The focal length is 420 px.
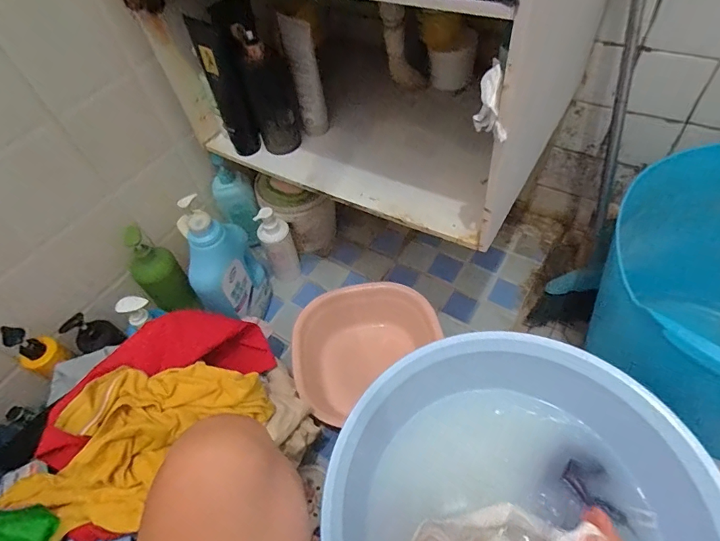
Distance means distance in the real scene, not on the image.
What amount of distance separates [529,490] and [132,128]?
0.87 metres

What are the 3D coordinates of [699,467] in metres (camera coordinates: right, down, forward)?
(0.341, 0.198, 0.419)

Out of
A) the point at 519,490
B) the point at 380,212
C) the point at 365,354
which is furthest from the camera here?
the point at 365,354

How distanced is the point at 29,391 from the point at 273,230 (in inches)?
21.24

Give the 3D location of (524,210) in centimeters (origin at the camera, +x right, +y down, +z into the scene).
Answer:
(42.1, -15.3, 106.7)

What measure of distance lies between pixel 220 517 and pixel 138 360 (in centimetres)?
40.0

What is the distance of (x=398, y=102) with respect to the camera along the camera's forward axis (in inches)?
31.38

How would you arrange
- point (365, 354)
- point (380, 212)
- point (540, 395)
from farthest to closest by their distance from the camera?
point (365, 354), point (380, 212), point (540, 395)

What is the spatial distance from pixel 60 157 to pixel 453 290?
2.587ft

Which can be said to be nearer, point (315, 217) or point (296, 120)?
point (296, 120)

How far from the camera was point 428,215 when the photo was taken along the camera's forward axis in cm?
62.2

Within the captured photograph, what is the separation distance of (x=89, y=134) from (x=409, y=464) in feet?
2.44

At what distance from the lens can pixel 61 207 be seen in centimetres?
71.0

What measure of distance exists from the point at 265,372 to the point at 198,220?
0.935 feet

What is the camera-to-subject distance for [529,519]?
0.48 m

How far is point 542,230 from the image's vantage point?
3.386 ft

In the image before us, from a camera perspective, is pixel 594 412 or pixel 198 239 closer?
pixel 594 412

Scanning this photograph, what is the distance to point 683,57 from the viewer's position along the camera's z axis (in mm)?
671

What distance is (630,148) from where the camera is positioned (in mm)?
833

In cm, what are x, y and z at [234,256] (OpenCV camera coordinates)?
(-23.9, -2.6, 79.5)

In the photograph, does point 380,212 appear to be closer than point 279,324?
Yes

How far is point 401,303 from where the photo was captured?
884mm

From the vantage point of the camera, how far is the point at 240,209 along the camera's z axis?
0.96 m
